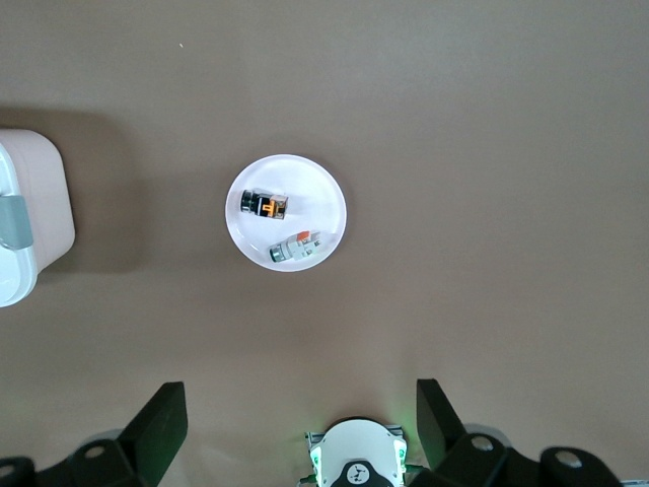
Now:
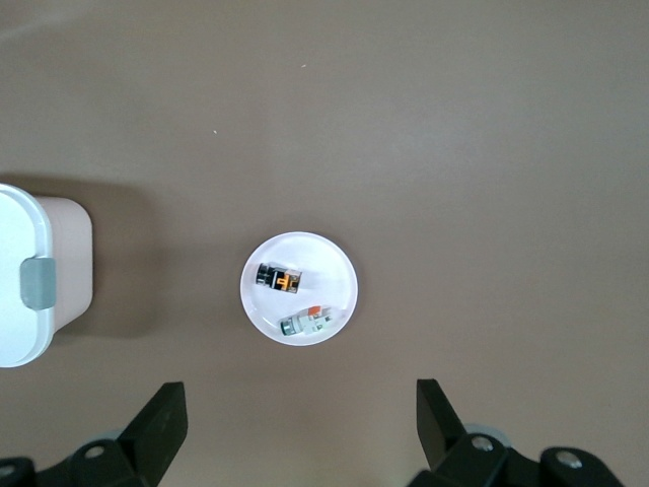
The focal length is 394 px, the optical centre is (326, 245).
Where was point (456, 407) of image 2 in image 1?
[447, 322]
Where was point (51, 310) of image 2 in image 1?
[30, 250]
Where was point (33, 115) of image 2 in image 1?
out of view
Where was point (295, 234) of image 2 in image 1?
[278, 157]
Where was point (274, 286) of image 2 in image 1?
[260, 213]
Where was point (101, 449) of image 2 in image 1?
on the gripper
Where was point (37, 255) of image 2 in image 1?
[3, 193]
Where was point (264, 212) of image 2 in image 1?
[243, 135]
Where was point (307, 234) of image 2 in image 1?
[291, 157]
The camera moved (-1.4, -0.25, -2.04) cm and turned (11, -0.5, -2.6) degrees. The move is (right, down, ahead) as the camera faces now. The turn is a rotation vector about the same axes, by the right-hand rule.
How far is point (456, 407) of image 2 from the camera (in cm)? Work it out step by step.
In image 1: (447, 322)
Lens distortion: small
Corrected for the turn = (447, 322) rotated by (-11, 0.5, 2.6) degrees = (453, 411)
Disparity in y = 411 - 407 = 4 px, too small to triangulate
Depth by eye ~ 66.1 cm
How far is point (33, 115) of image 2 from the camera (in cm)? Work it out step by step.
In image 1: out of view, so can't triangulate
Depth by eye ~ 60.7 cm
